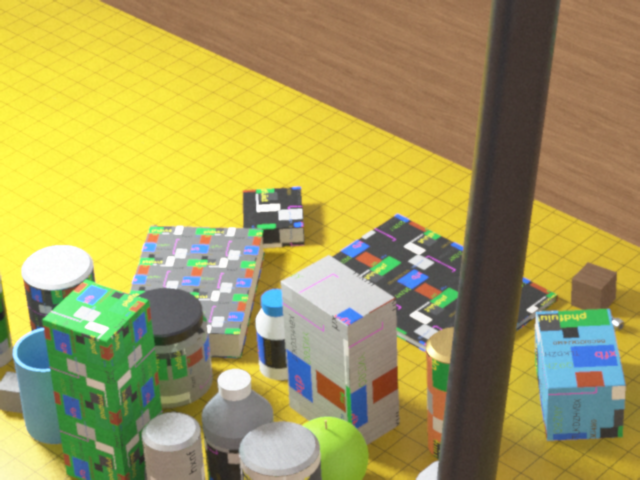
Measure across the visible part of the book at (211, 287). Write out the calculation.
Physical size ~ 13.3 cm
Edge pixels: (136, 270), (254, 297)
Size in the image = sqrt((254 - 136)**2 + (297 - 270)**2) = 121 px
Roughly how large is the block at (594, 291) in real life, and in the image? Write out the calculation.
Physical size ~ 4.8 cm
Edge pixels: (594, 264), (594, 308)
Size in the image = 308 - 264 = 44 px
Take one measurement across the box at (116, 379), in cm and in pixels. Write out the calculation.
Physical size ~ 10.0 cm
Edge pixels: (53, 387), (157, 374)
Size in the image = sqrt((157 - 53)**2 + (387 - 374)**2) = 105 px
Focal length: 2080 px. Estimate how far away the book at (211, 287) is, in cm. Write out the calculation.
Distance from the camera = focal length * physical size / size in the image = 2080 * 13.3 / 121 = 228.6 cm
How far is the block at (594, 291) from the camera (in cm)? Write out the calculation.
Distance from the camera = focal length * physical size / size in the image = 2080 * 4.8 / 44 = 226.9 cm
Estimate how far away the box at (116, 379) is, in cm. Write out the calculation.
Distance from the camera = focal length * physical size / size in the image = 2080 * 10.0 / 105 = 198.1 cm
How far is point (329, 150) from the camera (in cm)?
249.5
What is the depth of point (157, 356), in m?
2.075
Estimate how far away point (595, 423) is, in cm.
204.3
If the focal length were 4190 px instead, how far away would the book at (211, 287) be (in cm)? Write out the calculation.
Distance from the camera = focal length * physical size / size in the image = 4190 * 13.3 / 121 = 460.6 cm
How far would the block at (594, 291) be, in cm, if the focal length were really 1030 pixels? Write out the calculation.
Distance from the camera = focal length * physical size / size in the image = 1030 * 4.8 / 44 = 112.4 cm
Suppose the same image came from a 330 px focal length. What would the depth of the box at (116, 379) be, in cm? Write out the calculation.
Distance from the camera = focal length * physical size / size in the image = 330 * 10.0 / 105 = 31.4 cm
